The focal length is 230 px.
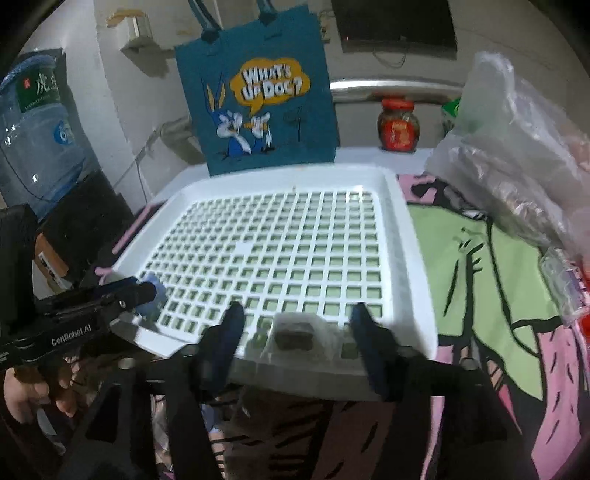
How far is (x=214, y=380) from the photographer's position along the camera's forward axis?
0.224 ft

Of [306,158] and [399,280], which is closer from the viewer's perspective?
[399,280]

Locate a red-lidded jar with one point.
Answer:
[398, 126]

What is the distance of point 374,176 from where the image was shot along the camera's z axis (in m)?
0.259

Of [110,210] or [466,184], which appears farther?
[110,210]

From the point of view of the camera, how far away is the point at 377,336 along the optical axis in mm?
87

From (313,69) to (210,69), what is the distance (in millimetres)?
185

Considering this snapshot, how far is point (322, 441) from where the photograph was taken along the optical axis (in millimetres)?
101

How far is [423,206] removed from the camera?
0.796 ft

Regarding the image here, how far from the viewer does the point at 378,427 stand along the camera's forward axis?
100 millimetres

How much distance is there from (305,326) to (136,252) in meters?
0.237

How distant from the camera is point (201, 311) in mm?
178

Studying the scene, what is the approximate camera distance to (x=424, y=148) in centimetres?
41.3

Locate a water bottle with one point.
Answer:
[37,129]

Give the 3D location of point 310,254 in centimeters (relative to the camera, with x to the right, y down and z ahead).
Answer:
(1.2, 0.6, 20.4)

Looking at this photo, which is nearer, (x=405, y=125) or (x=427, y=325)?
(x=427, y=325)

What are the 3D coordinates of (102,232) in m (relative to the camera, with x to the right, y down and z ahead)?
(-0.461, -0.037, 0.391)

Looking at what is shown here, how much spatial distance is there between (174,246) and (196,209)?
0.271ft

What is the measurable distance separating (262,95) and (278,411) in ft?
1.395
